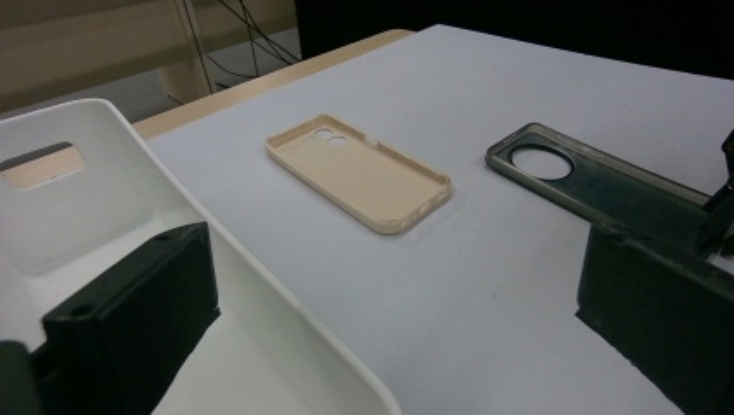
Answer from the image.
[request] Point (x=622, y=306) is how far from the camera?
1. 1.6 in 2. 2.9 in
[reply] 2
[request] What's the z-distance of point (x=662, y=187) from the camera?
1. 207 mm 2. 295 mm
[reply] 2
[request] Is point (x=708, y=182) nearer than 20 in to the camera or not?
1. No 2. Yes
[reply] 2
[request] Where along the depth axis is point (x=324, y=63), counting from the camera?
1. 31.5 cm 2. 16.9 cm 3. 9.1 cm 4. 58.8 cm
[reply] 4
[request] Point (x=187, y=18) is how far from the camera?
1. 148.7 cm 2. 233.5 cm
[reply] 1
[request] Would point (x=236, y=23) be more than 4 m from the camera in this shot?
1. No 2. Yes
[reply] 1
